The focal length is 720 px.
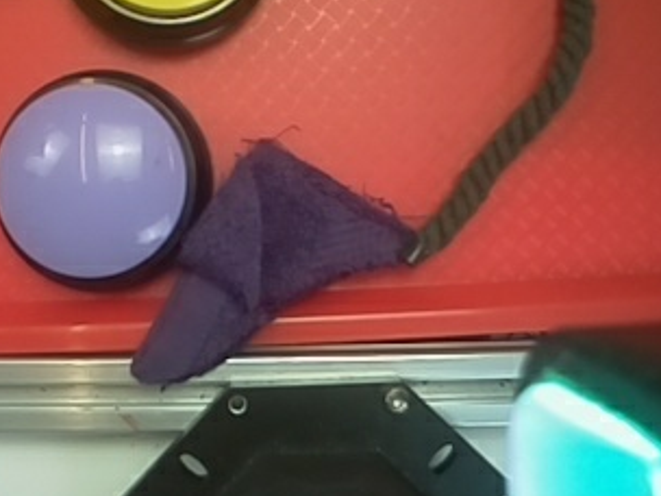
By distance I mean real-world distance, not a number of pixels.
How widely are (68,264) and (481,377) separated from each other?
0.167m

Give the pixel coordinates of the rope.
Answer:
[575,7]

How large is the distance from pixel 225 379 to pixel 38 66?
0.480 feet

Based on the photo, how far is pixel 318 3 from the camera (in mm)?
288

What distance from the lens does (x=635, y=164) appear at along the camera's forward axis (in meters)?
0.309

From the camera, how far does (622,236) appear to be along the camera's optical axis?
0.310m

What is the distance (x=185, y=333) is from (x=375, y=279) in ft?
0.262

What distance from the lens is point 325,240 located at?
0.281 metres

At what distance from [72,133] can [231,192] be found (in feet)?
0.199

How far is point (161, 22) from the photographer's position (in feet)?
0.855

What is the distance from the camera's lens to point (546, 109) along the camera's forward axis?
0.975 ft

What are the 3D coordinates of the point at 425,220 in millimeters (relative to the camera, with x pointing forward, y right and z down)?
(298, 39, -11)

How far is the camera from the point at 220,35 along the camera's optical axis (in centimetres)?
28.2

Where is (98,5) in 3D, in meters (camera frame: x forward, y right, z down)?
(0.257, -0.086, -0.091)

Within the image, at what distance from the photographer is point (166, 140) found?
246 mm

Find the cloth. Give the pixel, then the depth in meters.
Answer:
[268,246], 0.271 meters
